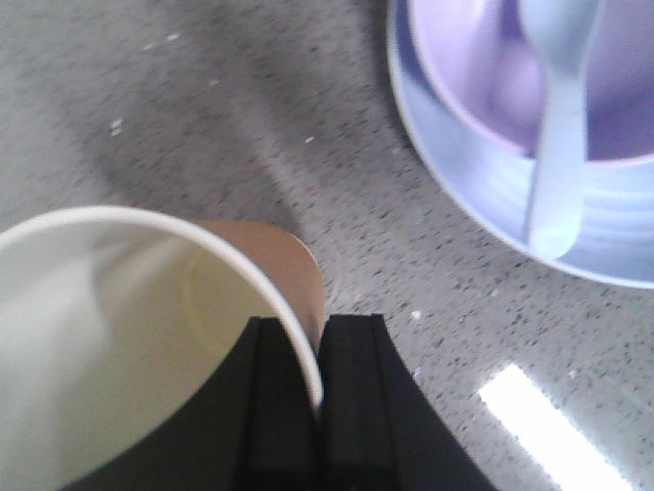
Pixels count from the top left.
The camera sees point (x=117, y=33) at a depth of 282 mm.
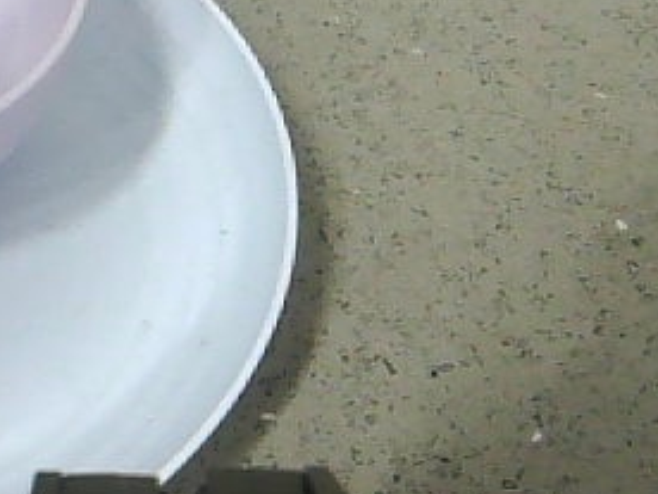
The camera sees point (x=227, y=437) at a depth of 286 mm.
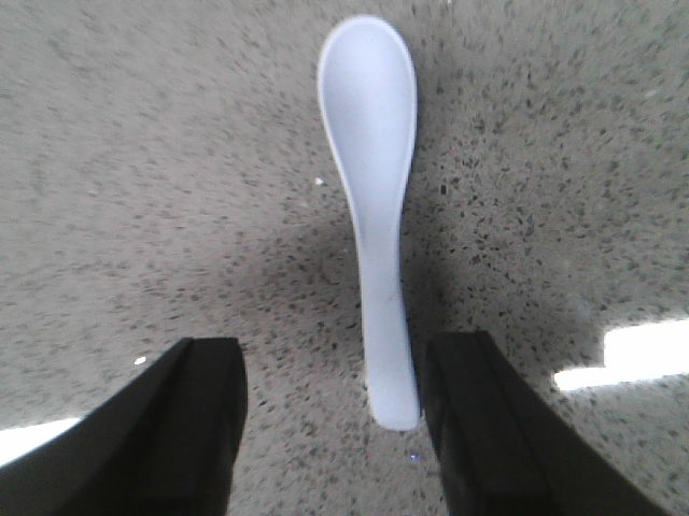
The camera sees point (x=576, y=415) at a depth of 191 mm.
